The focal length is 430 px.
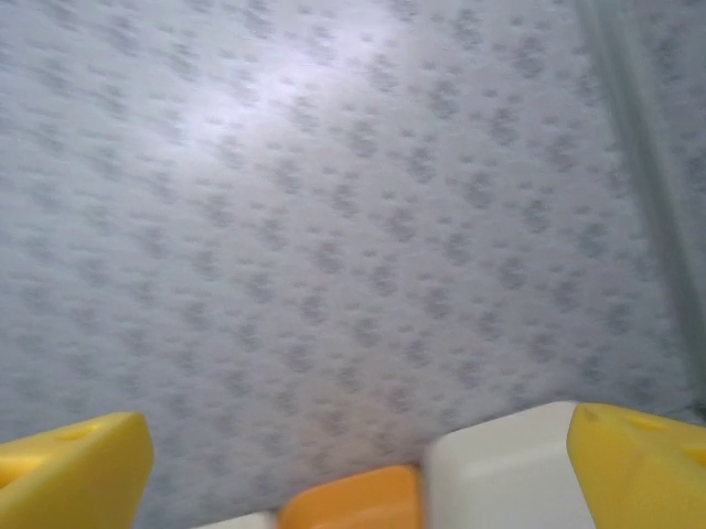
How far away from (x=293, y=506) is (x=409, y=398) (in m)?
0.269

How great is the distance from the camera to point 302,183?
596 millimetres

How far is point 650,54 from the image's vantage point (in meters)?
0.476

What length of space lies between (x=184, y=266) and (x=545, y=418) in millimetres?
595

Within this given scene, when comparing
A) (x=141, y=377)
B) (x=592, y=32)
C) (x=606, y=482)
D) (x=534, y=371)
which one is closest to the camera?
(x=606, y=482)

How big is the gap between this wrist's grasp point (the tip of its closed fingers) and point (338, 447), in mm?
695

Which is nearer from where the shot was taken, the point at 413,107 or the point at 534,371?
the point at 413,107

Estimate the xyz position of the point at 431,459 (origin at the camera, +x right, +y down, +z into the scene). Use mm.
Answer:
(119, 300, 662)

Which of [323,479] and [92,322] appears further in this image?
[323,479]

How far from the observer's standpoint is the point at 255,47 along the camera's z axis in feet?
1.793

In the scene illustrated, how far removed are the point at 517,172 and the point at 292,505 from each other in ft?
2.075

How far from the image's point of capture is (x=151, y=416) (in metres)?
0.736

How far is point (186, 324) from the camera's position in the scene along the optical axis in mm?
676

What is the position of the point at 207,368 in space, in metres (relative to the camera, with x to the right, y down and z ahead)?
(-0.238, 0.169, 0.699)

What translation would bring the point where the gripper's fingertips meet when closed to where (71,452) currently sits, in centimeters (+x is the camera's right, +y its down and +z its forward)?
(-4.9, -0.4, -2.1)

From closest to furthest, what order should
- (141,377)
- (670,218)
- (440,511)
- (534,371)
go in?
(670,218) → (440,511) → (534,371) → (141,377)

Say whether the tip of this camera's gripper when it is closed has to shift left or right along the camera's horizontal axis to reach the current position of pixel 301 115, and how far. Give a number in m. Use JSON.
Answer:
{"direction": "left", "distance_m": 0.071}

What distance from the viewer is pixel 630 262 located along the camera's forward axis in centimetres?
60.0

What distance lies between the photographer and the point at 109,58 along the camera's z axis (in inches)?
22.12

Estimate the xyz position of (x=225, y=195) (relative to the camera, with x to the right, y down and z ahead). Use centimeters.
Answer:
(-18.2, -9.8, 60.8)

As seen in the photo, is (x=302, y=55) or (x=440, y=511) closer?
(x=302, y=55)

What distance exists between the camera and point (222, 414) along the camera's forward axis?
0.725 metres

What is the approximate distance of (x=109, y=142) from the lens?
59.6 centimetres

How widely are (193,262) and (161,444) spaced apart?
0.354 meters

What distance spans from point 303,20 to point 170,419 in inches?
25.86

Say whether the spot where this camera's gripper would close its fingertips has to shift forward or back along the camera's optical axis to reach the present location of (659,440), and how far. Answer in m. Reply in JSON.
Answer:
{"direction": "back", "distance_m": 0.020}

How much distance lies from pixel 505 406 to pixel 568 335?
0.150m
